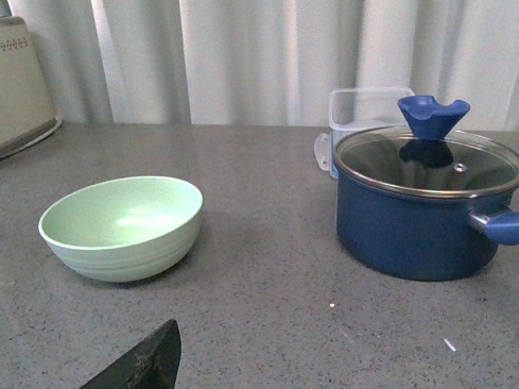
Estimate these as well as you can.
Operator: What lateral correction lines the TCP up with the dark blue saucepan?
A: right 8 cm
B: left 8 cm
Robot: A
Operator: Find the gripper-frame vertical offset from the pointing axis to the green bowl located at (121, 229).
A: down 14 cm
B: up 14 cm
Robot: A
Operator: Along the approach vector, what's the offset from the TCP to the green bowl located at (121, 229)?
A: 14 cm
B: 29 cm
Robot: B
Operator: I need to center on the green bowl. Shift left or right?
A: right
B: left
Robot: B
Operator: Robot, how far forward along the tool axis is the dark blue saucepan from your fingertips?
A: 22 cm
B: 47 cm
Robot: A
